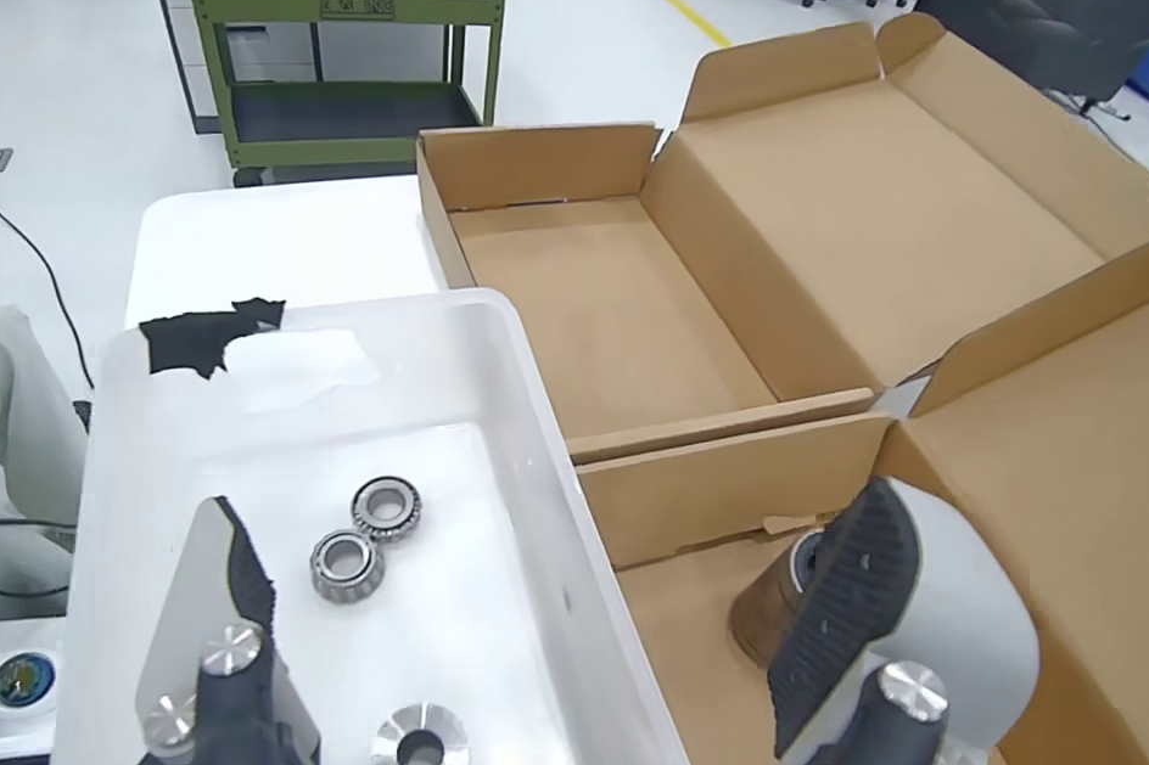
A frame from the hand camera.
Query: Can you estimate how wide the bearings actually is (inches)?
Result: Just about 1.4 inches.
Query: What depth does the camera see the bearings at (inches)?
Result: About 12.3 inches from the camera.
